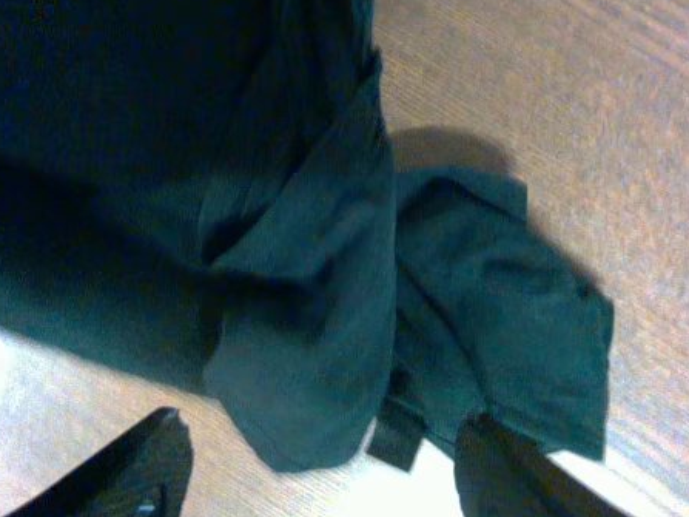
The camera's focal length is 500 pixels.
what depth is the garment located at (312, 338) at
179 millimeters from the camera.
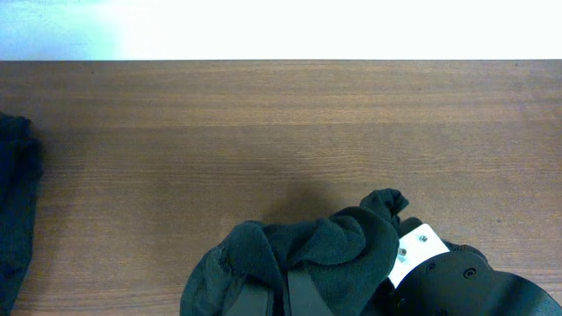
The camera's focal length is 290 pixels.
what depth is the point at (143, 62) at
533 millimeters from the camera.
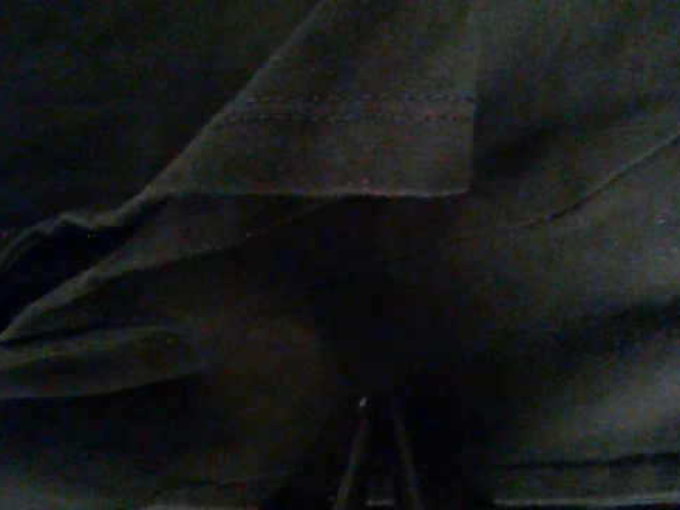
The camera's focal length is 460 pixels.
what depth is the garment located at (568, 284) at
84 millimeters from the camera.
